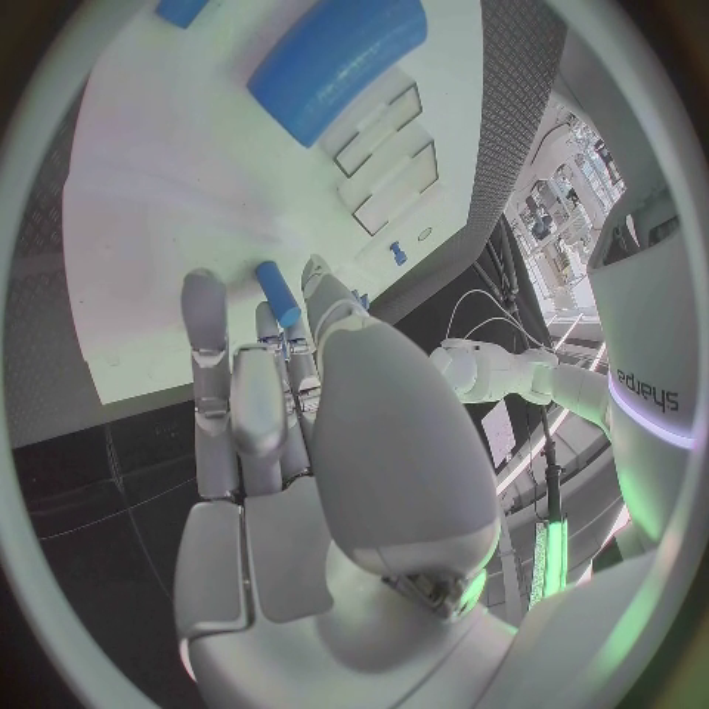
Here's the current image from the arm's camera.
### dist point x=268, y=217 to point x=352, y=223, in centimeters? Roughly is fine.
7 centimeters.

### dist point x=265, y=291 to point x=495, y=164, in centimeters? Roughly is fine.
28 centimeters.

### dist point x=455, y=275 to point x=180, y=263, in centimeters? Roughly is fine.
69 centimeters.

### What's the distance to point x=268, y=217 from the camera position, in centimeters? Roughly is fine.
11 centimeters.

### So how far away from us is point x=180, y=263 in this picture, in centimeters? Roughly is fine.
9 centimeters.

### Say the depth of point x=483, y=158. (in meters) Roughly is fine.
0.15 meters.

